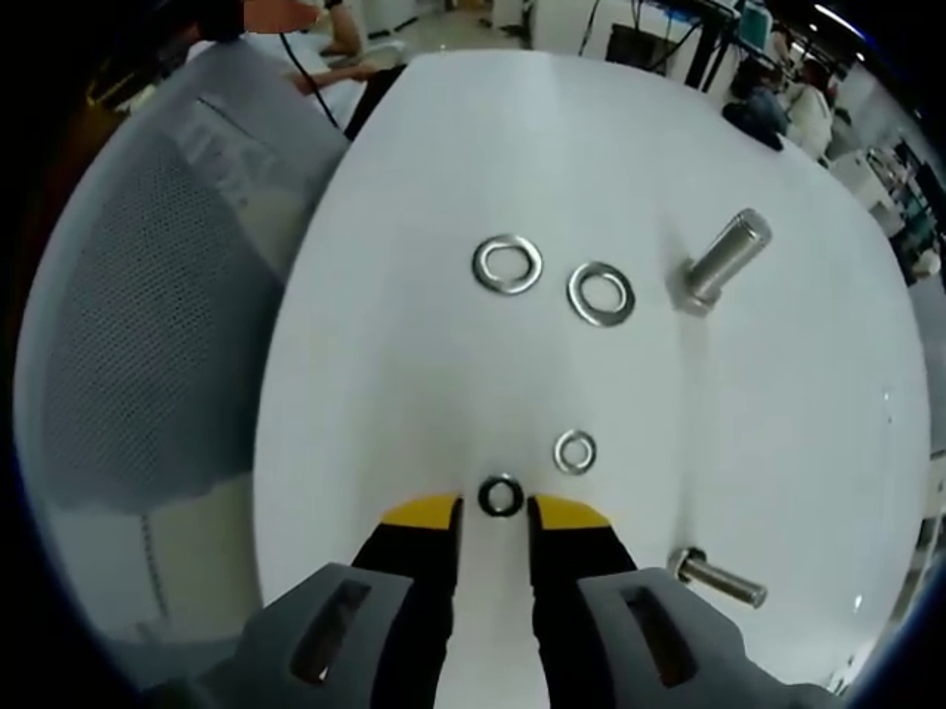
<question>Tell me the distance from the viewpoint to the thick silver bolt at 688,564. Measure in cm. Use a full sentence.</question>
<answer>The thick silver bolt at 688,564 has a depth from the camera of 9.8 centimetres.</answer>
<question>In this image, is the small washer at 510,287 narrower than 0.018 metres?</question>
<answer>nope</answer>
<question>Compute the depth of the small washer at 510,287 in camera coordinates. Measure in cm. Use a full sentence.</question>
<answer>In camera coordinates, the small washer at 510,287 has a depth of 14.8 centimetres.</answer>
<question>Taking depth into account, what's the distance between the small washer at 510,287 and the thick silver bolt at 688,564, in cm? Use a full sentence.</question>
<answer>Measured in 3D, the distance from the small washer at 510,287 to the thick silver bolt at 688,564 is 16.0 centimetres.</answer>
